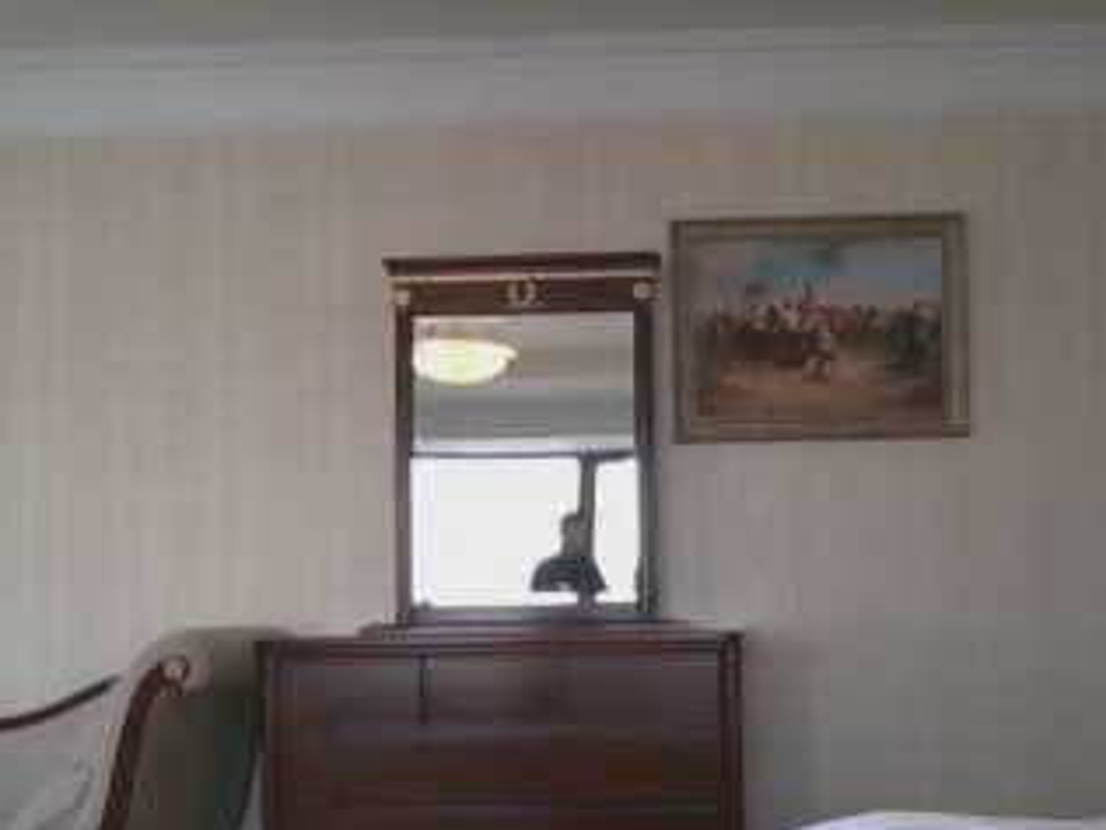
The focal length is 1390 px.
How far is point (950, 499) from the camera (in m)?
3.573
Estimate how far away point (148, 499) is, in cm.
361.9
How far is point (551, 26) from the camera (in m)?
3.487
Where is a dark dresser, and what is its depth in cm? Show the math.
Location: (418, 740)
Edge pixels: (264, 744), (740, 744)
Apparent span = 740 - 264 = 476 px
True span: about 109.0 cm
Distance from the camera = focal length * true span / apparent span = 1390 * 109.0 / 476 = 318.3 cm
